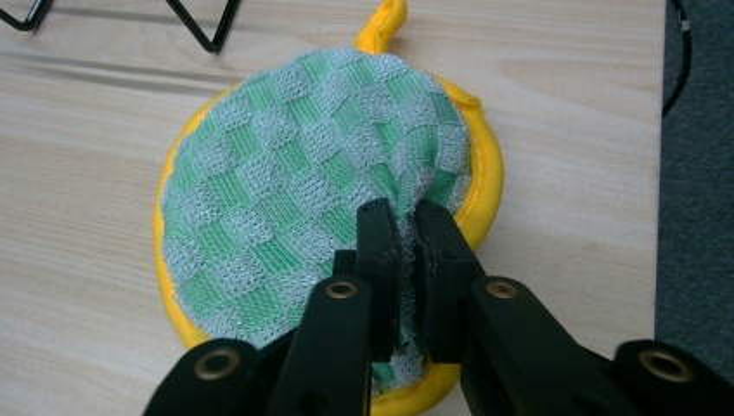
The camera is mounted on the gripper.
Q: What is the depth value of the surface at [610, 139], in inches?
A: 5.3 inches
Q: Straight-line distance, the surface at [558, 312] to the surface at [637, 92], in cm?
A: 8.8 centimeters
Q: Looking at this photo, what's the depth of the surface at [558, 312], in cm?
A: 12.2 centimeters
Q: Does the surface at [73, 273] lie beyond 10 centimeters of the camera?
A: Yes
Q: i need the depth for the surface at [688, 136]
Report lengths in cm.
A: 78.9 centimeters
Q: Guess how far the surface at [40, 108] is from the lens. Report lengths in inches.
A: 7.0 inches
